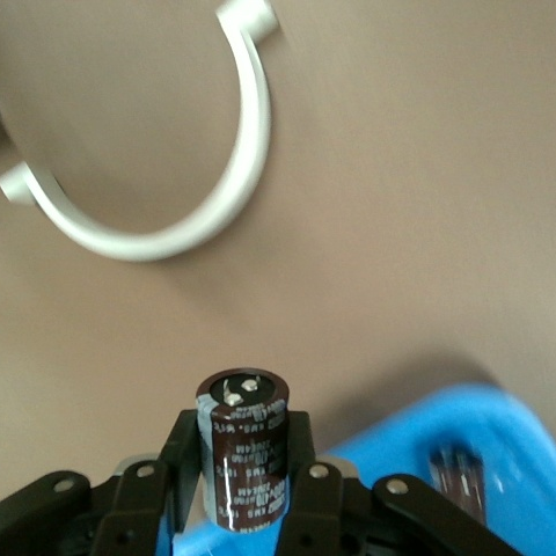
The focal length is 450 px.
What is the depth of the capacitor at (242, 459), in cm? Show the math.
True span ~ 5.1 cm
Endpoints: (242, 368), (242, 532)
Apparent span = 532 - 368 = 164 px
Depth = focal length * true span / apparent span = 450 * 5.1 / 164 = 14.0 cm
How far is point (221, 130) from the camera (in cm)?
26.7
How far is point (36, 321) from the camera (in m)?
0.326
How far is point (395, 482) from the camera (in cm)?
11.0
